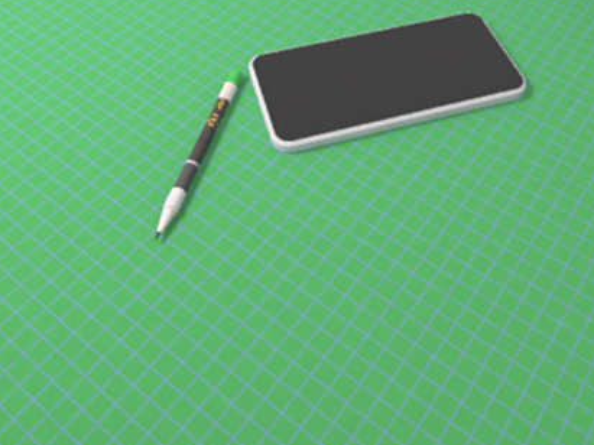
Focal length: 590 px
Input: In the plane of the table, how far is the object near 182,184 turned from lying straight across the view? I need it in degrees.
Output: 74
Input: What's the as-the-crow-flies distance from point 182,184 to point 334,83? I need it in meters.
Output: 0.106
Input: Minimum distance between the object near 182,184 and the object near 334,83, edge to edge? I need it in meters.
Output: 0.004
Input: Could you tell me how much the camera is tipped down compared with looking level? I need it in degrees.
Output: 59
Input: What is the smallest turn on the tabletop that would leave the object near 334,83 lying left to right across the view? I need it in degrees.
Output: 15
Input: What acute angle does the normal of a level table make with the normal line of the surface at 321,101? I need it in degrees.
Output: 0
